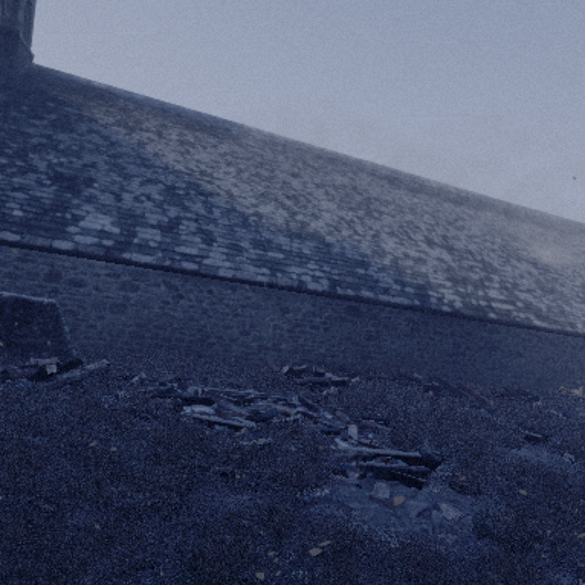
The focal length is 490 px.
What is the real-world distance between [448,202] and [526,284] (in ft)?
18.9

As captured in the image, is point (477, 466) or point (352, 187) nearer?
point (477, 466)

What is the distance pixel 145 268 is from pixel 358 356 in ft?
22.5

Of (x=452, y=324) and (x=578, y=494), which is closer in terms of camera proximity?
(x=578, y=494)

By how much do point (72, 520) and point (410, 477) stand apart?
4450mm

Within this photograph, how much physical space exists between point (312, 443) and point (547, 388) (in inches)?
521

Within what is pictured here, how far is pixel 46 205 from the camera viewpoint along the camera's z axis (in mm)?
14678

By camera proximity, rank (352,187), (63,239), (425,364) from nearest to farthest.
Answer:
(63,239) < (425,364) < (352,187)

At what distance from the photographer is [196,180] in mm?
17495

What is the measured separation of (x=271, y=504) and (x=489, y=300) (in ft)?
49.8

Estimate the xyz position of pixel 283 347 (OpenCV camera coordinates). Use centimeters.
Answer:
(-21, 175, 1531)

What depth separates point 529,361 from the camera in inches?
693

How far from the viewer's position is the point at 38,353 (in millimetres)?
11423

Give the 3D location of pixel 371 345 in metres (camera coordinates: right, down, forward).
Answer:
(2.70, 1.81, 16.00)

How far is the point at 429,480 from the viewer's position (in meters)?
6.93

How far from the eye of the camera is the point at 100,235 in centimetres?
1441

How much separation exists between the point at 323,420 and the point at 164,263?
6905 mm

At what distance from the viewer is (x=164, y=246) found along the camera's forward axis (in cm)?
1481

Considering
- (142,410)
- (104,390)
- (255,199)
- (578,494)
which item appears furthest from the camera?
(255,199)

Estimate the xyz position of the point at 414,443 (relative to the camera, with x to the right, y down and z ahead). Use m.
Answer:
(2.14, 2.64, 8.09)

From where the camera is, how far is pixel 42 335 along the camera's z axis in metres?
11.4

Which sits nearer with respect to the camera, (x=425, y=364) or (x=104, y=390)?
(x=104, y=390)

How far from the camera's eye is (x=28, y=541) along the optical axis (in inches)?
164
